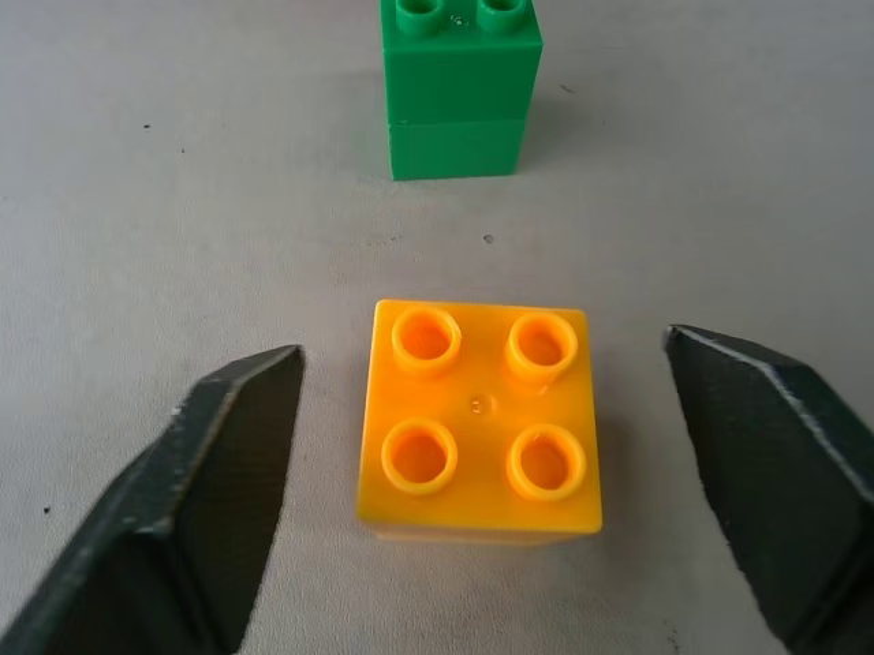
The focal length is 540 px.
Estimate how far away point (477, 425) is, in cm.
8.7
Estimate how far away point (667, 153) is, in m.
0.138
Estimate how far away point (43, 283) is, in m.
0.122
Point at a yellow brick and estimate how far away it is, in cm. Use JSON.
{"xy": [480, 422], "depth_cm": 8.7}
